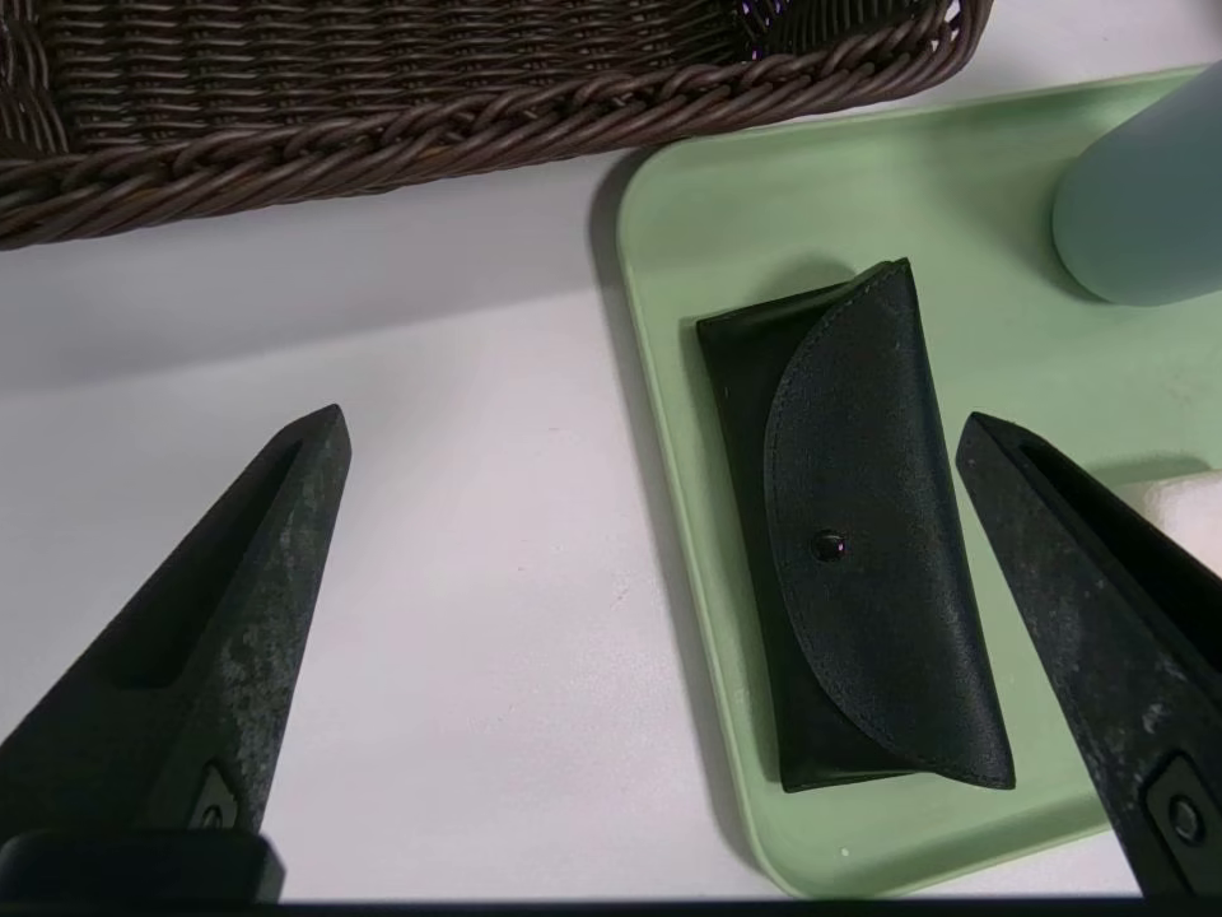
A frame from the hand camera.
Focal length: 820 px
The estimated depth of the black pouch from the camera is 263mm.
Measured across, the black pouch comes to 67mm.
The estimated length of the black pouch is 159mm.
